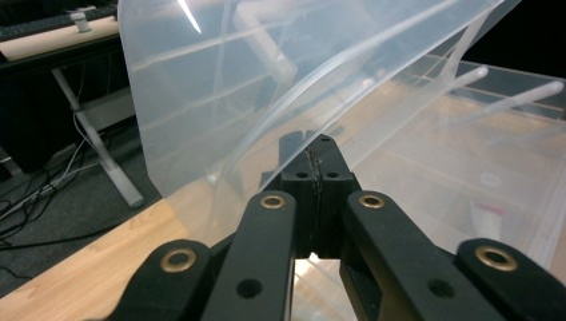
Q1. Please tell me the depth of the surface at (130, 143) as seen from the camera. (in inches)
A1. Roughly 70.0 in.

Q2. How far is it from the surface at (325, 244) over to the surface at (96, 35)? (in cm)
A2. My estimate is 111.9 cm.

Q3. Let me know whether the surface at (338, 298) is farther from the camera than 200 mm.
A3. Yes

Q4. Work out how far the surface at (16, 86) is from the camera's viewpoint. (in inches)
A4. It's about 57.5 in away.

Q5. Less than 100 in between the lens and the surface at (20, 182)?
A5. Yes

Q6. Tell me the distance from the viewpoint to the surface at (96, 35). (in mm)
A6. Somewhere near 924 mm.

